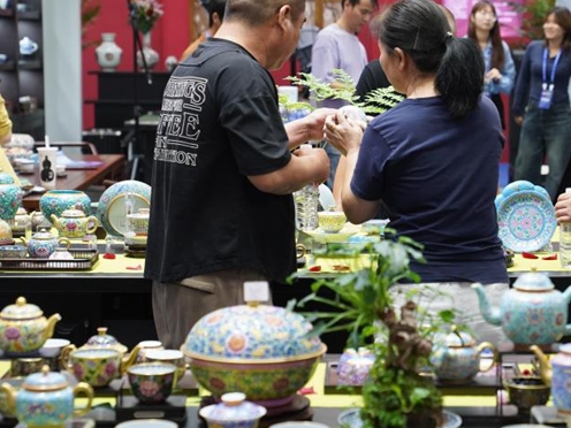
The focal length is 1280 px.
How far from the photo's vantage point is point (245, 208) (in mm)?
3011

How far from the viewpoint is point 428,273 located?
9.92 ft

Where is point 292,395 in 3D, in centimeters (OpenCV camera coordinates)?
(1, 33, 235)

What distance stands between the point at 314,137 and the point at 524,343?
1.20 m

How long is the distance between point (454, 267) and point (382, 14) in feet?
2.13

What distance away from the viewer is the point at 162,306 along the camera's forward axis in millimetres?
3130

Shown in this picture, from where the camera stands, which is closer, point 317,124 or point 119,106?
point 317,124

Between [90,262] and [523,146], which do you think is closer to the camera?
[90,262]

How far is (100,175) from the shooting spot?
7.09 meters

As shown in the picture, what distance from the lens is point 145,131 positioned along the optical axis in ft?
33.8

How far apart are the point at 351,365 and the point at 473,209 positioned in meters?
0.71

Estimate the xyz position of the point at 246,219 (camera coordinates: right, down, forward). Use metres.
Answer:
(-0.09, 0.01, 3.01)

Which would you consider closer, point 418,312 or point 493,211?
point 418,312

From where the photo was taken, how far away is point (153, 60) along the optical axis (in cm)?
1247

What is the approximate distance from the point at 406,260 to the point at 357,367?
0.39 metres

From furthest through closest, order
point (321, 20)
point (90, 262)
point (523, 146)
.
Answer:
1. point (321, 20)
2. point (523, 146)
3. point (90, 262)

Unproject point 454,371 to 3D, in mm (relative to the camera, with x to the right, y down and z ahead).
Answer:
(324, 302, 2450)

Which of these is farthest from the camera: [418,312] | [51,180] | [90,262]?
[51,180]

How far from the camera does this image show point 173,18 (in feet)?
48.0

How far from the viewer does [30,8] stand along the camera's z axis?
39.3 ft

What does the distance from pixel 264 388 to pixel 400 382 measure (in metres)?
0.26

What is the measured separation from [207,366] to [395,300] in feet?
1.22

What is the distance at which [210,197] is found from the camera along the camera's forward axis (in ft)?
9.85
